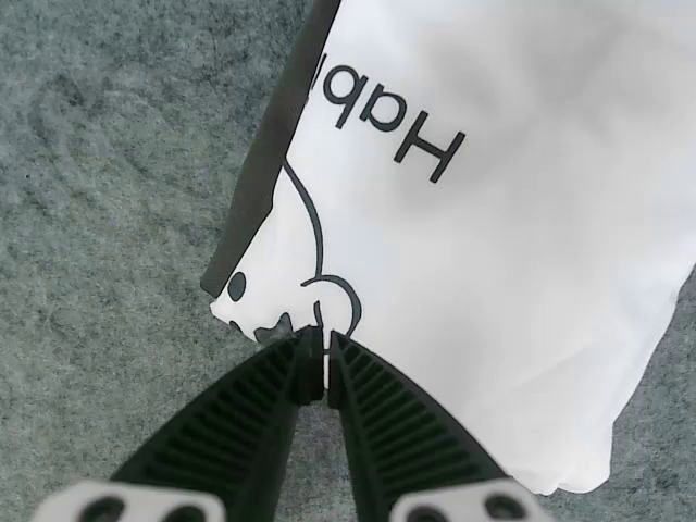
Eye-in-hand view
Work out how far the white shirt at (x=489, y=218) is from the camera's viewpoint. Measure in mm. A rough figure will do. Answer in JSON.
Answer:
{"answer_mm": 161}
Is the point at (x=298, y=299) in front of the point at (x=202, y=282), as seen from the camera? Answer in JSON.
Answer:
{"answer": true}
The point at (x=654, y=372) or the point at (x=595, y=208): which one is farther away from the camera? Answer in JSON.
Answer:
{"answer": "point at (x=654, y=372)"}
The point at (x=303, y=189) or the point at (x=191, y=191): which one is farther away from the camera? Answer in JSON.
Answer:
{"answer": "point at (x=191, y=191)"}
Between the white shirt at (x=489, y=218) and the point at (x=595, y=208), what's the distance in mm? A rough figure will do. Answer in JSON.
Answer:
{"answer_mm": 31}
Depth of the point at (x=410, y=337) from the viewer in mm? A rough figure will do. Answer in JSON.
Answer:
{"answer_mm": 171}
